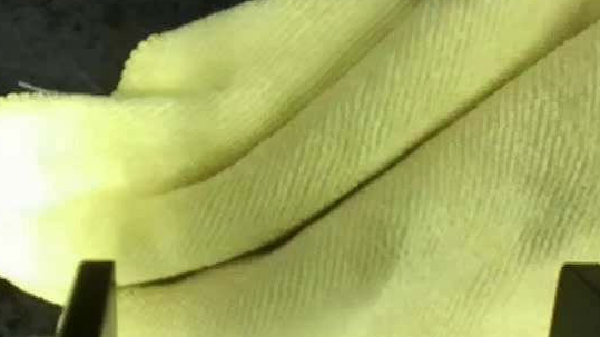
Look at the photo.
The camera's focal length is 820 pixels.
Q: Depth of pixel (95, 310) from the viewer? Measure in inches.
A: 5.2 inches
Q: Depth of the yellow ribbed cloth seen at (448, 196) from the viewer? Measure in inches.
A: 7.3 inches
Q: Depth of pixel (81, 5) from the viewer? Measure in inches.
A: 7.9 inches
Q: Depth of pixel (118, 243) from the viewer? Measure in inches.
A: 7.6 inches
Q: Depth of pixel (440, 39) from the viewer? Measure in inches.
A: 7.4 inches
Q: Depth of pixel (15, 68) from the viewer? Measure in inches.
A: 8.0 inches
